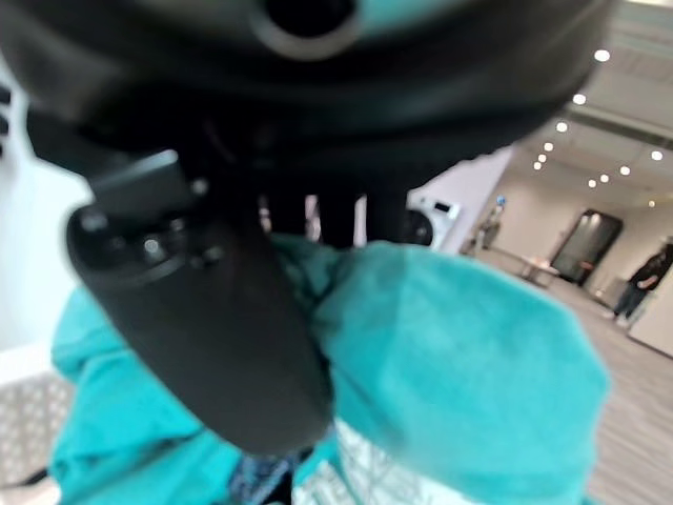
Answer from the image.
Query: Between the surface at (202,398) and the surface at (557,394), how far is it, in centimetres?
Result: 7.9 cm
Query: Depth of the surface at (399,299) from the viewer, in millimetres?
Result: 75 mm
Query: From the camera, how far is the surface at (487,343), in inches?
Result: 2.9 in
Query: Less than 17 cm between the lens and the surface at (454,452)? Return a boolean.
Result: true
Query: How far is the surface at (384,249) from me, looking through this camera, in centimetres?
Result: 8.5 cm
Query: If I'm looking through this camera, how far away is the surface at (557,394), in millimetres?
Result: 73 mm
